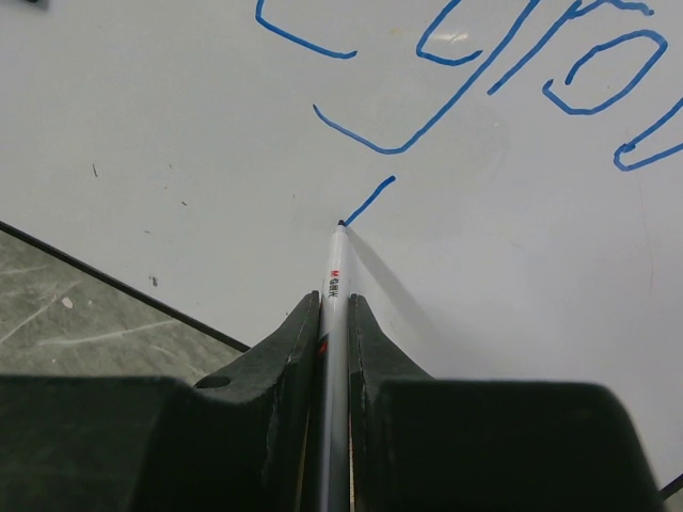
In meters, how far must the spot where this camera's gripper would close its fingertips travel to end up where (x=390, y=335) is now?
0.07

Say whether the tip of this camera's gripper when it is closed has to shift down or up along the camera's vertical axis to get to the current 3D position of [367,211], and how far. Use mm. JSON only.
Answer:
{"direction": "up", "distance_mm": 37}

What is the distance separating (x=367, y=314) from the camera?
0.13m

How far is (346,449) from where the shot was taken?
9.4 cm

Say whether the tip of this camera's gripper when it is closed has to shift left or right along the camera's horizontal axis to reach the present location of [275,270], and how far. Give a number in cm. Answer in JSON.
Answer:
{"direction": "left", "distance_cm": 3.1}

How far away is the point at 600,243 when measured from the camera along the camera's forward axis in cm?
17.2

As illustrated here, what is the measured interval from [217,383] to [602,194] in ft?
0.52

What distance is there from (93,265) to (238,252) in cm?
8.9

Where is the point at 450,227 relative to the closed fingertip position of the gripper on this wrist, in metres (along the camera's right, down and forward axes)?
(0.049, -0.030, 0.032)

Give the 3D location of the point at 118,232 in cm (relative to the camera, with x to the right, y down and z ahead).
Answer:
(-12.0, -1.1, 21.6)

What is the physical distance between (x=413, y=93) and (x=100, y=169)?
6.05 inches

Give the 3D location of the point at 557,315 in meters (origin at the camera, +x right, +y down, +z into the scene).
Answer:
(0.093, 0.028, 0.188)

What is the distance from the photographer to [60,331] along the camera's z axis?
0.894 ft

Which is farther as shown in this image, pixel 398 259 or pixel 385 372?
pixel 398 259

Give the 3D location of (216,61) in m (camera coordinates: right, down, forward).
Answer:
(-0.055, -0.079, 0.173)

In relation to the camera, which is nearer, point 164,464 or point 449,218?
point 164,464

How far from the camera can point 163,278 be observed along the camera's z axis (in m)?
0.22

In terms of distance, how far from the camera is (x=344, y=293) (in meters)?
0.14

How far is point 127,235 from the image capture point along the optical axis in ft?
0.71

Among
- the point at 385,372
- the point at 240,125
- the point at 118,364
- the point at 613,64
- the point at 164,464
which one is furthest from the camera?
the point at 118,364

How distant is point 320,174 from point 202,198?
2.37 inches

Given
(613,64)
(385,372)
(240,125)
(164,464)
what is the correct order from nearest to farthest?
1. (164,464)
2. (385,372)
3. (613,64)
4. (240,125)

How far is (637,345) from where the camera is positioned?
7.36 inches

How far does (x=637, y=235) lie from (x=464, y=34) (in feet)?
0.34

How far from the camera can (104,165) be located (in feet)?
0.67

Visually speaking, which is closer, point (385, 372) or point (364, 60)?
point (385, 372)

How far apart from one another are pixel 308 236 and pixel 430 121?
0.07 metres
